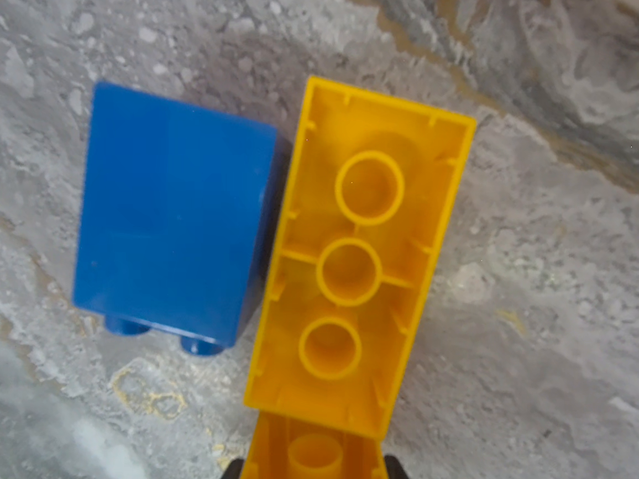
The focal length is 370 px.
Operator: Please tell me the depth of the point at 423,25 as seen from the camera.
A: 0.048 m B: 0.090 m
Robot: B
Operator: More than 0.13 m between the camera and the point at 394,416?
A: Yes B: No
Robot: B
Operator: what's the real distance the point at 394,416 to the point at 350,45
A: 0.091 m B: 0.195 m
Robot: A
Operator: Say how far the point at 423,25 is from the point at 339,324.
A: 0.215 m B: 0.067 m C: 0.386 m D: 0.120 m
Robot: B
